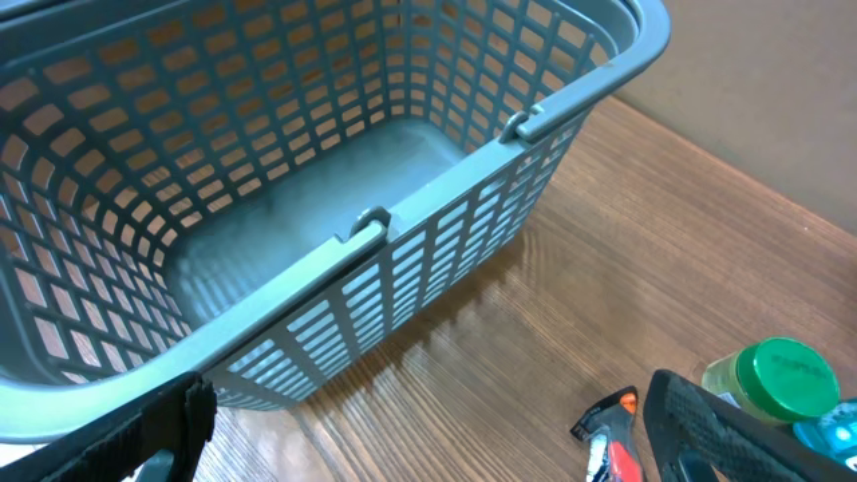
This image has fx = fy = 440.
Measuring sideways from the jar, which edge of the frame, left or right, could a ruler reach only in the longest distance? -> left
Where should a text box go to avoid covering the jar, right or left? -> left
